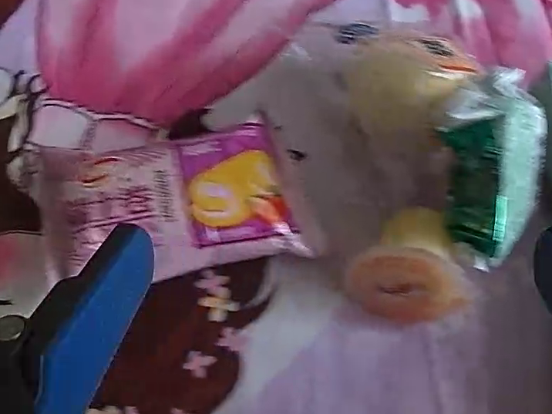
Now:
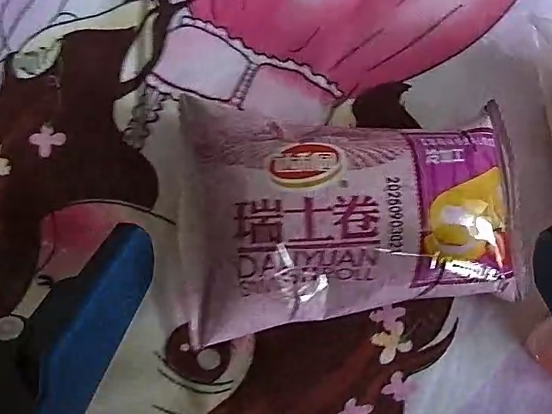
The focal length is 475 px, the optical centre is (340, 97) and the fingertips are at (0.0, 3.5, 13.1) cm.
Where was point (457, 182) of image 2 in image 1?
[212, 164]
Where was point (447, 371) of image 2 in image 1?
[274, 324]
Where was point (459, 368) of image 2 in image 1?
[285, 321]
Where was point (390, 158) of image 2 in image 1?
[158, 157]
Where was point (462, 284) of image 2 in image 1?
[243, 243]
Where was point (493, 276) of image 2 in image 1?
[270, 234]
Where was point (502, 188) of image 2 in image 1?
[265, 164]
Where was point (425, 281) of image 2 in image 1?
[207, 243]
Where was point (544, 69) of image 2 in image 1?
[329, 63]
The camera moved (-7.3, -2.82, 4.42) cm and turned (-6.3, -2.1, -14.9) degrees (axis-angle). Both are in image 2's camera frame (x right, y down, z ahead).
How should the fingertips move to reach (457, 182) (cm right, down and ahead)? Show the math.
Same point in image 1: (212, 164)
Lens distortion: small
Without the rotation = (212, 164) rotated by (6.3, 2.1, 14.9) degrees = (225, 79)
Shift in x = 225 - 457 = -232 px
Pixels from centre = 225 - 340 = -115 px
Depth = (focal length * move right - pixels from centre * move ahead) / shift = (475 * (-7.3) - (-115) * 4.42) / (-232) = (-3467.5 - (-508.3)) / (-232) = -2959.2 / (-232) = 12.8 cm
Right of the camera ≈ 3.3 cm
Down from the camera ≈ 2.4 cm
Offset = (right, down, depth) - fingertips = (3.3, 2.4, 12.8) - (0.0, 3.5, 13.1) = (3.3, -1.1, -0.3) cm
Between the fingers? maybe
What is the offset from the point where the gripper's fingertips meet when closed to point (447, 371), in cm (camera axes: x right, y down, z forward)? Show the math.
Same point in image 1: (274, 324)
Lens distortion: too large to triangulate
Estimated depth ≈ 13.2 cm
Right of the camera ≈ 3.5 cm
Down from the camera ≈ 8.9 cm
Offset = (right, down, depth) - fingertips = (3.5, 8.9, 13.2) - (0.0, 3.5, 13.1) = (3.5, 5.4, 0.1) cm
Between the fingers? no
